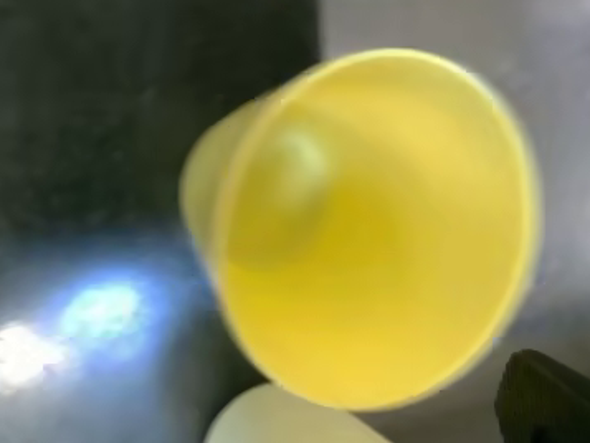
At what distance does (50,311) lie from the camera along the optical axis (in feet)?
0.589

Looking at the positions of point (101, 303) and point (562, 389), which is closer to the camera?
point (562, 389)

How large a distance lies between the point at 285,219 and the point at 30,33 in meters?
0.107

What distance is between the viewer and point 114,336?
0.626 feet

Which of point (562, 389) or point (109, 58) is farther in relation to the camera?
point (109, 58)

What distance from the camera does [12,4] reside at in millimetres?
162

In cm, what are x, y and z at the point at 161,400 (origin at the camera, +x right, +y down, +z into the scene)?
(-5.2, 6.9, 20.2)

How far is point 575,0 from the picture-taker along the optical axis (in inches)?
9.70

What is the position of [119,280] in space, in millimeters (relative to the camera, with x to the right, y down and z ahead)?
(-64, 21, 189)

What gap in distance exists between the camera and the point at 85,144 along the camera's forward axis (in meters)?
0.177

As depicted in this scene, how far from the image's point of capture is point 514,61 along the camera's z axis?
9.45 inches

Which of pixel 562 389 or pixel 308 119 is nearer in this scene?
pixel 562 389

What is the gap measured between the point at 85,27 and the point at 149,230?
74mm

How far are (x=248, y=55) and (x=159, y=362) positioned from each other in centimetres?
12.1

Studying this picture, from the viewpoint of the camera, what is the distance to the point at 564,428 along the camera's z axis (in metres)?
0.087

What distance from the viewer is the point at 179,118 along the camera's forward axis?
18.6cm

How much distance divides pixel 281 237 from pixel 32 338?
96 mm
